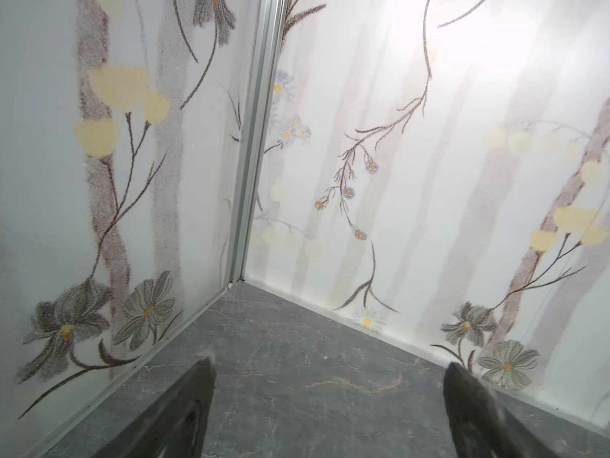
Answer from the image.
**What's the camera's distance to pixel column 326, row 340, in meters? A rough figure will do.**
~0.48 m

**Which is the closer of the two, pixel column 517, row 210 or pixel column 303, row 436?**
Pixel column 303, row 436

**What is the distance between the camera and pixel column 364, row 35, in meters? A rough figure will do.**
~0.41 m

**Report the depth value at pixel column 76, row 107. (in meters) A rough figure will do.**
~0.25 m

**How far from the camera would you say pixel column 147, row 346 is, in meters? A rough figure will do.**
~0.44 m

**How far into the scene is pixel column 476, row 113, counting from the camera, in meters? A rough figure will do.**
~0.39 m

